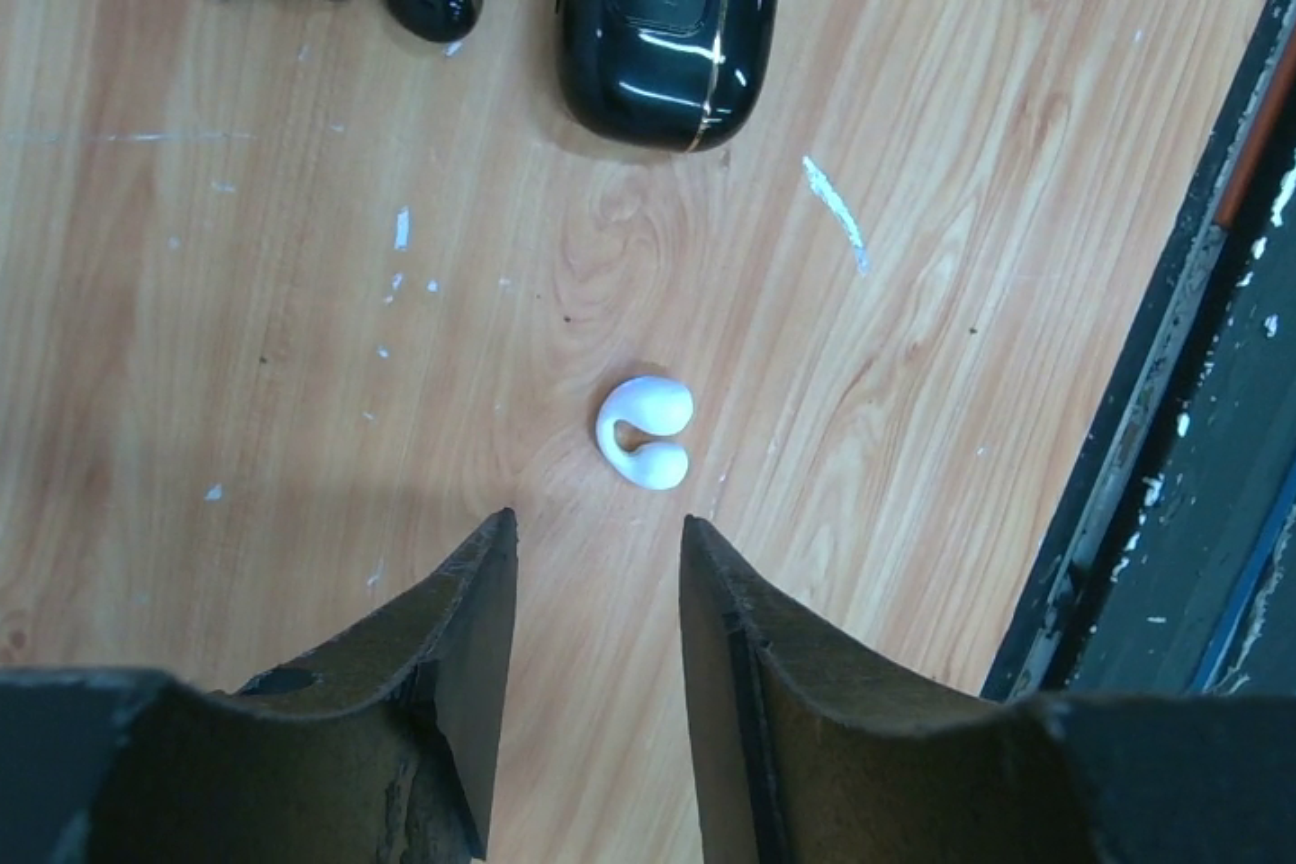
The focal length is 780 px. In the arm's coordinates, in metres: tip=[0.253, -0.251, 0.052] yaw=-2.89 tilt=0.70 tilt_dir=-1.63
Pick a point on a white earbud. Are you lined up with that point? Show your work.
White earbud: at (647, 404)
Going straight down, the gripper lands at: (553, 470)
Error right in the picture ≈ 0.021 m
Error up in the picture ≈ 0.017 m
Picture right, in the arm's axes = (cos(yaw), sin(yaw)) = (cos(-2.89), sin(-2.89)) = (-0.969, -0.249)
Picture up, in the arm's axes = (-sin(yaw), cos(yaw)) = (0.249, -0.969)
Move = error right · picture right + error up · picture up = 0.021 · (-0.969, -0.249) + 0.017 · (0.249, -0.969) = (-0.016, -0.022) m
Target = tip + move = (0.253, -0.251) + (-0.016, -0.022) = (0.237, -0.273) m
Distance to move = √((-0.016)² + (-0.022)²) = 0.027 m
Lined up (within 0.02 m)? 0.027 ≥ 0.02, so no
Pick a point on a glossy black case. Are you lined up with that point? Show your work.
Glossy black case: at (663, 58)
Going straight down, the gripper lands at: (553, 470)
Error right in the picture ≈ 0.017 m
Error up in the picture ≈ 0.090 m
Picture right, in the arm's axes = (cos(yaw), sin(yaw)) = (cos(-2.89), sin(-2.89)) = (-0.969, -0.249)
Picture up, in the arm's axes = (-sin(yaw), cos(yaw)) = (0.249, -0.969)
Move = error right · picture right + error up · picture up = 0.017 · (-0.969, -0.249) + 0.090 · (0.249, -0.969) = (0.006, -0.091) m
Target = tip + move = (0.253, -0.251) + (0.006, -0.091) = (0.259, -0.342) m
Distance to move = √(0.006² + (-0.091)²) = 0.091 m
Lined up (within 0.02 m)? 0.091 ≥ 0.02, so no
